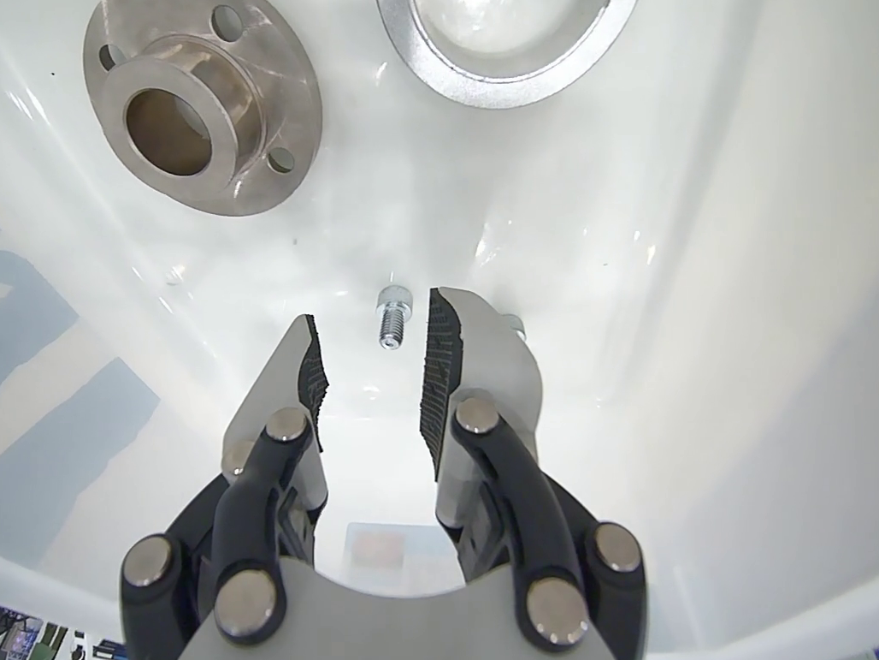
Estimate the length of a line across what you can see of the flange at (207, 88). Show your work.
Actual size ≈ 4.6 cm
Endpoints: (104, 133), (303, 48)
Size in pixels = √((303 − 104)² + (133 − 48)²) = 216 px
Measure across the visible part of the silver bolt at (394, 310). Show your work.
Actual size ≈ 2.2 cm
Endpoints: (394, 285), (394, 349)
Size in pixels = 349 − 285 = 64 px
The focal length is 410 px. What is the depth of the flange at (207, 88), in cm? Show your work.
Depth = focal length × actual size ÷ size in pixels = 410 × 4.6 ÷ 216 = 8.7 cm
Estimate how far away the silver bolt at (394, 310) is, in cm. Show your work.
Depth = focal length × actual size ÷ size in pixels = 410 × 2.2 ÷ 64 = 14.1 cm
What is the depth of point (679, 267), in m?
0.127
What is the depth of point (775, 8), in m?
0.078
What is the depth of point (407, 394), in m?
0.187
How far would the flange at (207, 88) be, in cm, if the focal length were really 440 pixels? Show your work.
Depth = focal length × actual size ÷ size in pixels = 440 × 4.6 ÷ 216 = 9.4 cm
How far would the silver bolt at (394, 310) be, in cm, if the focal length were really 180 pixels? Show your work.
Depth = focal length × actual size ÷ size in pixels = 180 × 2.2 ÷ 64 = 6.2 cm
